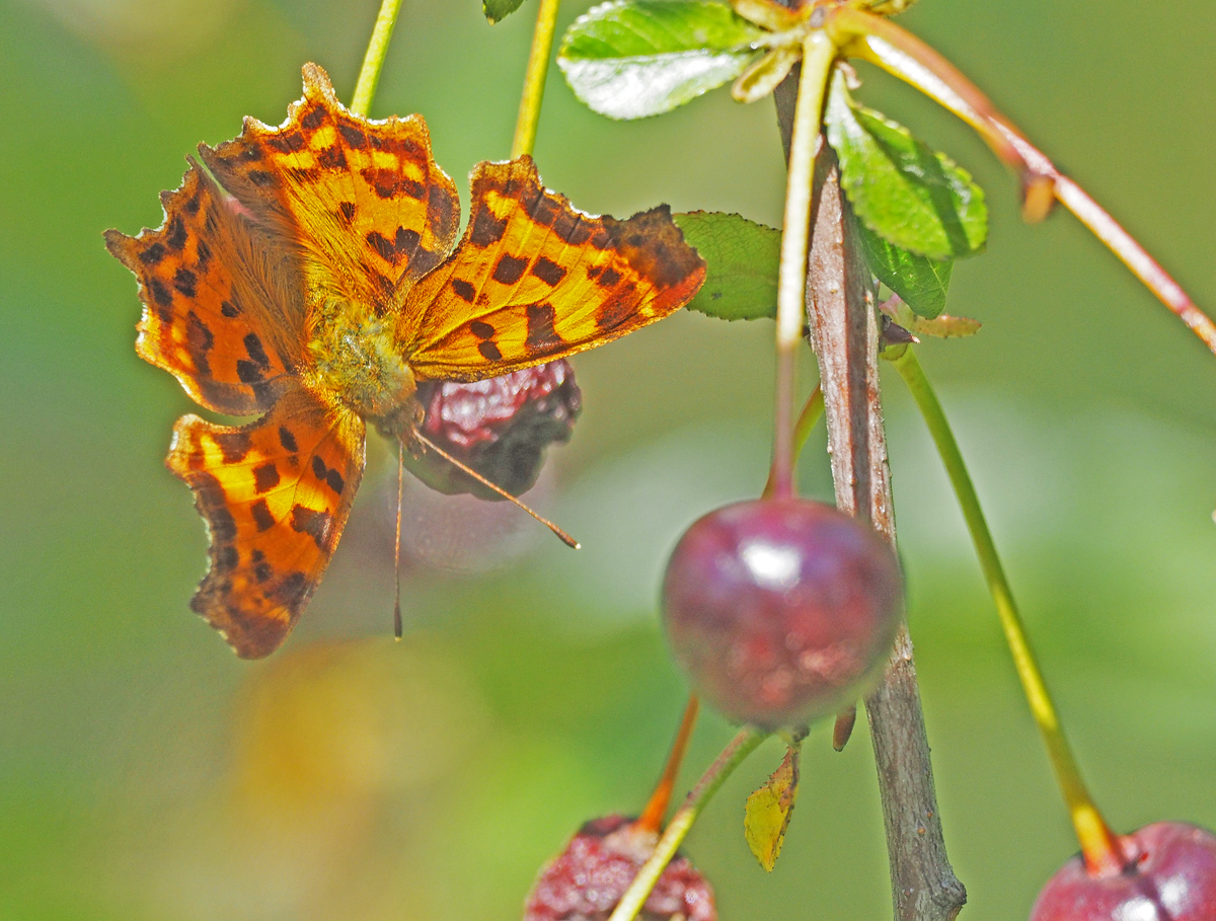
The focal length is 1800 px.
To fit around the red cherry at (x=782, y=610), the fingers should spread 0.015 m.
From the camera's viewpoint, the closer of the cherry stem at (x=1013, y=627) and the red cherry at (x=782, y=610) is the red cherry.
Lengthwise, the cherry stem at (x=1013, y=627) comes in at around 0.040 m.
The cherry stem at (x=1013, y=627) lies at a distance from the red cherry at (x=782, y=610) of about 0.028 m.
